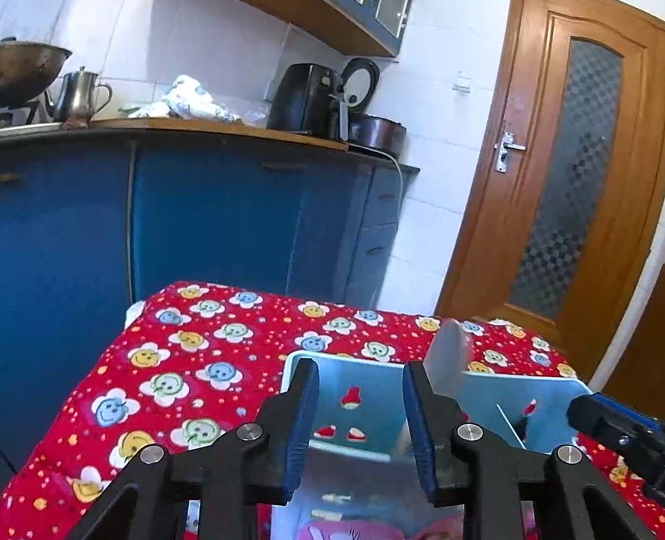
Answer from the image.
**Question:** Is the surface at column 582, row 390 further away from the camera than the surface at column 631, row 387? (yes/no)
**Answer:** no

**Question:** Is the surface at column 562, row 165 further away from the camera than the surface at column 173, row 52? (yes/no)
**Answer:** yes

**Question:** Is the surface at column 305, row 170 further away from the camera than the surface at column 491, row 271? (yes/no)
**Answer:** no

**Question:** Compute the depth of the surface at column 416, row 11 in camera coordinates.
**Answer:** 1246 mm

**Question:** Give the 3D distance separating the surface at column 173, row 52 and the surface at column 562, row 165.
**Answer:** 1508 mm

